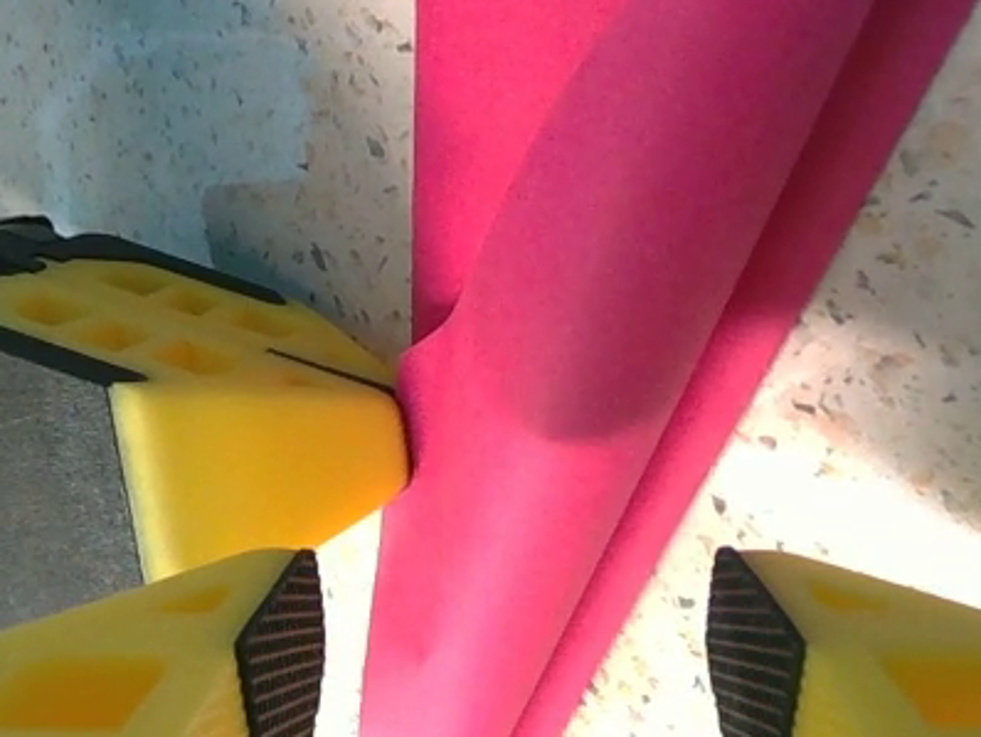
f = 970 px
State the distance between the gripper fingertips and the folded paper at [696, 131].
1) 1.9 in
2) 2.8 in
1)

